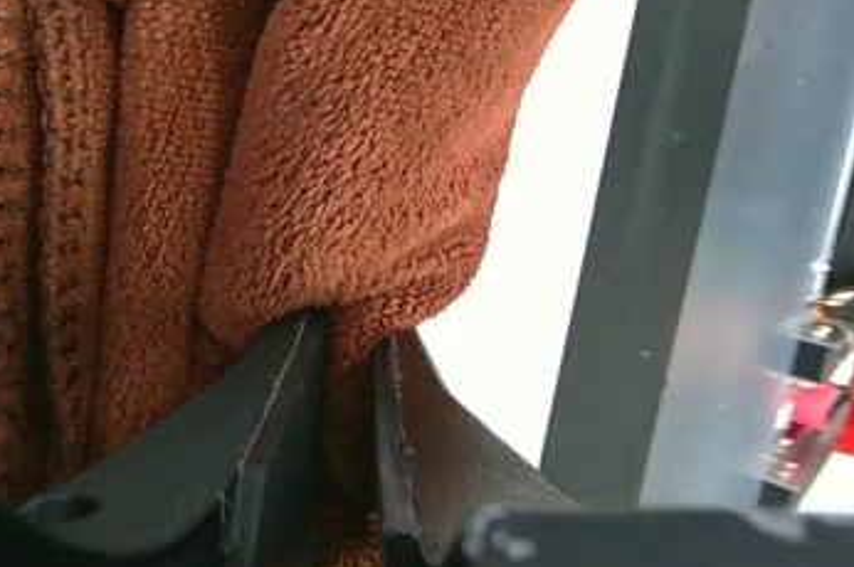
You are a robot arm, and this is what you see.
Ignoring sideways offset, the brown towel at (62, 40) is ahead of the fingertips along the tool axis by 1.3 cm.
Lining my fingers up with the brown towel at (62, 40) takes a sideways move of 3.5 cm to the left.
